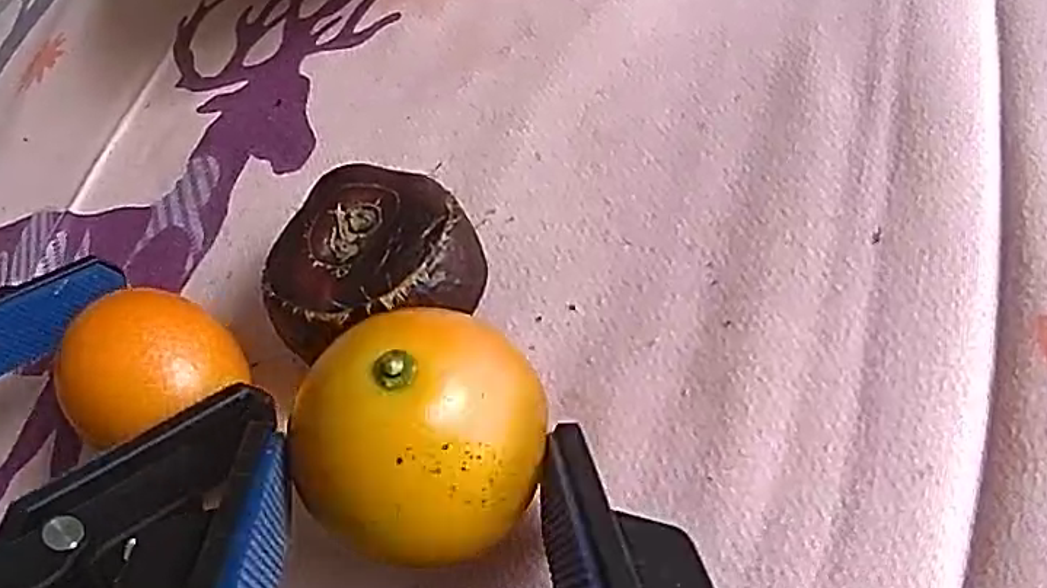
### If the dark brown fruit at (376, 239) were perfectly sharp in this shot, would any blur on the orange at (415, 424) come from it being in front of the focus or behind the focus?
in front of the focus

### If paint floods the photo upward from the bottom, does the dark brown fruit at (376, 239) stay clear of it longer than the orange at (415, 424)?
yes

### If they were exactly equal in size, which would fill less of the frame: the orange at (415, 424) or the dark brown fruit at (376, 239)?
the dark brown fruit

